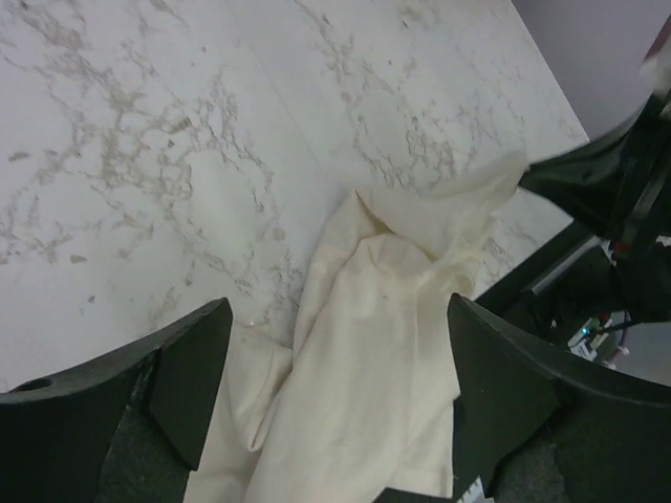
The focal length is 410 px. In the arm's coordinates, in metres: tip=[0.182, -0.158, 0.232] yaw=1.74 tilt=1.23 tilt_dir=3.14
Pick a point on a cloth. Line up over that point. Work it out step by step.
Cloth: at (339, 416)
Going straight down, the gripper lands at: (222, 350)
Gap right in the picture ≈ 0.087 m
Gap up in the picture ≈ -0.052 m
Picture right, in the arm's axes = (cos(yaw), sin(yaw)) = (cos(1.74), sin(1.74)) = (-0.168, 0.986)
Picture up, in the arm's axes = (-sin(yaw), cos(yaw)) = (-0.986, -0.168)
Move = gap right × picture right + gap up × picture up = 0.087 × (-0.168, 0.986) + (-0.052) × (-0.986, -0.168) = (0.037, 0.095) m
Target = tip + move = (0.182, -0.158) + (0.037, 0.095) = (0.219, -0.063) m
Length of the move = √(0.037² + 0.095²) = 0.102 m
Lined up before moving (within 0.02 m)? 0.102 ≥ 0.02, so no
